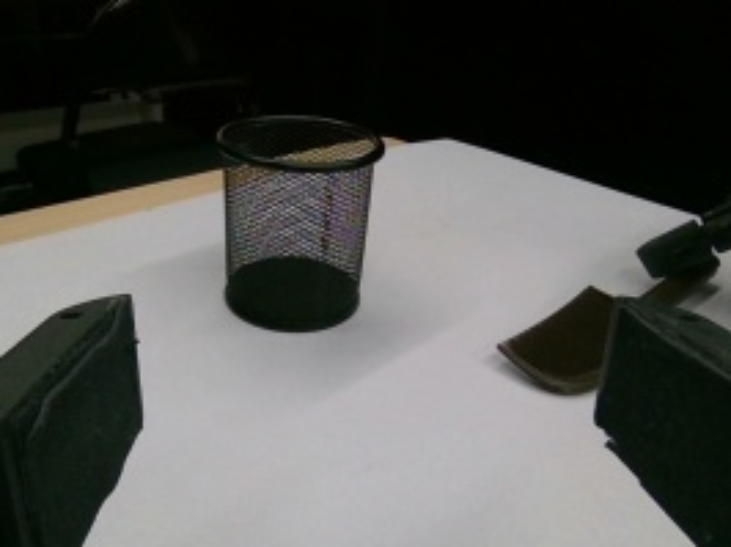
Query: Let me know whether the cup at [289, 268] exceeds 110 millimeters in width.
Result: nope
